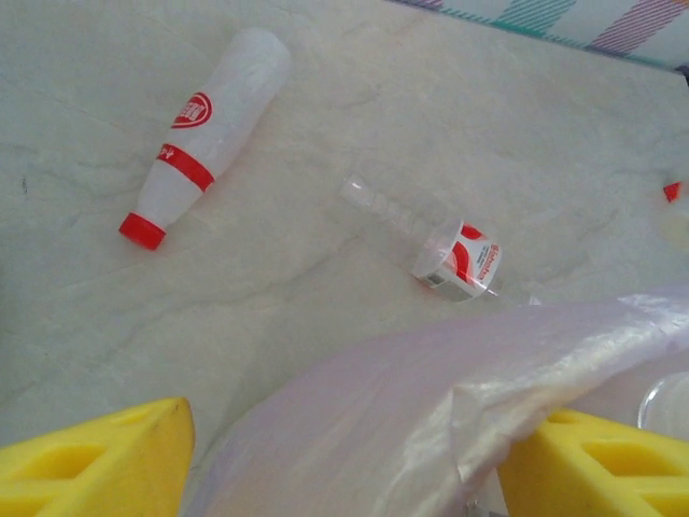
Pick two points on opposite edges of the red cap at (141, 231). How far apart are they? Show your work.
True size ≈ 2.9 cm
Edges: (123, 221), (159, 242)
Size in the image = √((159 - 123)² + (242 - 221)²) = 42 px
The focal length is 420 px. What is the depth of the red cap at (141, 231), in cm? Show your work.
Distance = focal length × true size / size in the image = 420 × 2.9 / 42 = 29.0 cm
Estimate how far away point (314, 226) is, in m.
0.389
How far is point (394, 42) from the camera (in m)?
0.480
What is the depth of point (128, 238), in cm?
33.1
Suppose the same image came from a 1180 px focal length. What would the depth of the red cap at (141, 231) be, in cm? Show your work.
Distance = focal length × true size / size in the image = 1180 × 2.9 / 42 = 81.5 cm
